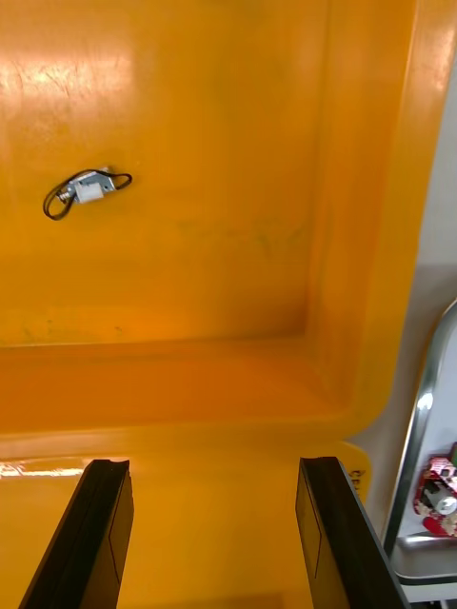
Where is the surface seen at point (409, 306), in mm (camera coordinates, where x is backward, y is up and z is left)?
(-224, -7, -115)

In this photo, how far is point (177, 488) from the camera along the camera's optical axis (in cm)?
26.9

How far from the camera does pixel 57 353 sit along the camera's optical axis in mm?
214

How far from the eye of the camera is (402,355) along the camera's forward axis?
0.778 feet

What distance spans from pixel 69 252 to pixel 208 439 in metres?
0.12

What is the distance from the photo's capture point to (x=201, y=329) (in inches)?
8.64

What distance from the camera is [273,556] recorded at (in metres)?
0.31

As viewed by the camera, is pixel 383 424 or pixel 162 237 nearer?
pixel 162 237

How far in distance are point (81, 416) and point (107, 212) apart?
0.10 meters

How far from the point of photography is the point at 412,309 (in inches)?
8.84

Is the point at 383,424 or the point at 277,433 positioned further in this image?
the point at 383,424

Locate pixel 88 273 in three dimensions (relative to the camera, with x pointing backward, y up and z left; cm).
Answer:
(-20.1, 1.2, 7.1)

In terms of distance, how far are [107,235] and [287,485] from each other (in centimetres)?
22.0

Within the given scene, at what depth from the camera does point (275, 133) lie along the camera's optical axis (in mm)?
180

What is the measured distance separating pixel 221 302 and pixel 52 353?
0.332 ft

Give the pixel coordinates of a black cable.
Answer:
(46, 202)

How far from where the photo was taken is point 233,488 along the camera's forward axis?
27.3cm

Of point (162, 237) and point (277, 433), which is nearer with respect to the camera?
point (277, 433)
